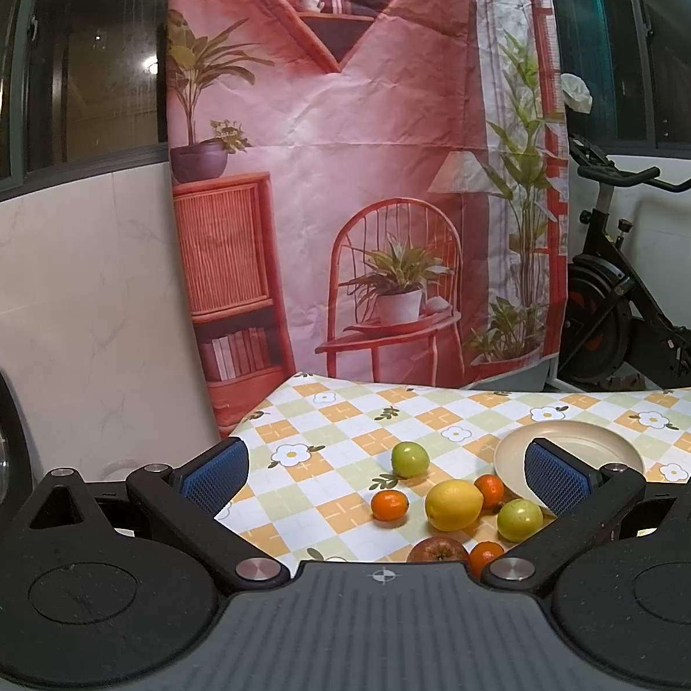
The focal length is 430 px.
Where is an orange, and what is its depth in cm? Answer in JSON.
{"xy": [388, 506], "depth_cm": 44.3}
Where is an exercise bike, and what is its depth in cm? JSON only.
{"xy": [603, 337], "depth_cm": 148.6}
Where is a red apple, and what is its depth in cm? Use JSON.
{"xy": [436, 547], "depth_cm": 34.4}
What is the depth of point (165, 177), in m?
1.009
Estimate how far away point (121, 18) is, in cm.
88.5
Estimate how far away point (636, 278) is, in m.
1.333
